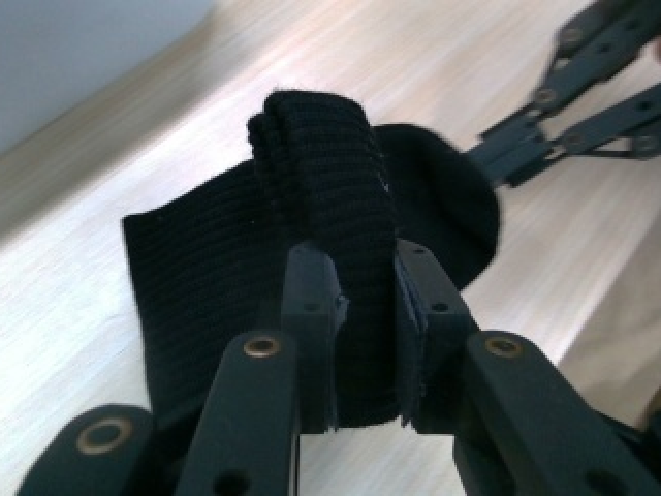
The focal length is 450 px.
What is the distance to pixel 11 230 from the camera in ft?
0.51

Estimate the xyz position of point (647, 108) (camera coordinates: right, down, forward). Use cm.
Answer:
(11.1, -4.9, 16.0)

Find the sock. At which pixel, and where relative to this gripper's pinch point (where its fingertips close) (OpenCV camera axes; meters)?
[207, 257], offset (-0.043, -0.004, 0.022)

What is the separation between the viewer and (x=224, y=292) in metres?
0.13

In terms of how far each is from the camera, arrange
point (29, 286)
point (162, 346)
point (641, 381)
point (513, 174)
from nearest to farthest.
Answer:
point (162, 346) < point (29, 286) < point (513, 174) < point (641, 381)

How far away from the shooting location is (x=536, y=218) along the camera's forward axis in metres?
0.22

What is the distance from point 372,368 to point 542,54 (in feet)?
0.77

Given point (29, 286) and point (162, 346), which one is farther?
point (29, 286)

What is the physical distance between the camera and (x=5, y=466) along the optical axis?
13.9 centimetres

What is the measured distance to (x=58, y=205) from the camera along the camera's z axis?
162 mm

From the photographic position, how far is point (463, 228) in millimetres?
177

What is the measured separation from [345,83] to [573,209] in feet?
0.43

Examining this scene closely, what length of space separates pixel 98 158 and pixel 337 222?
122 mm

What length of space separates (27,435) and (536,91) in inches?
8.67

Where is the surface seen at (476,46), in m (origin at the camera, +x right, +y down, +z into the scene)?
(0.078, -0.108, 0.241)

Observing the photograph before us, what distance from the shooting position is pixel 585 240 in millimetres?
230

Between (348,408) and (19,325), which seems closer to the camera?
(348,408)

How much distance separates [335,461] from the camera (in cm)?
16.9
